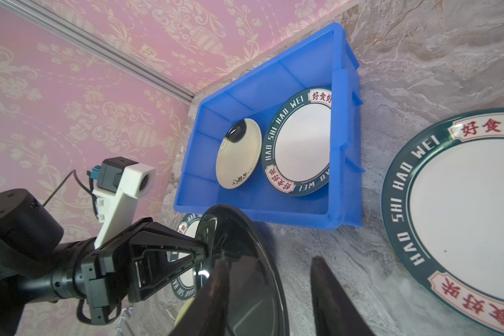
- In this wrist-cam shot, is the lettered plate at x=476, y=199 on the left or the right side of the fingers?
- That's right.
- Which side of the fingers is the lettered-rim plate at x=436, y=279 on, and how far over?
- Roughly 16.0 centimetres right.
- In the robot's wrist image, does the tool tip move up or down to aim at the lettered-rim plate at x=436, y=279?
- Direction: down.
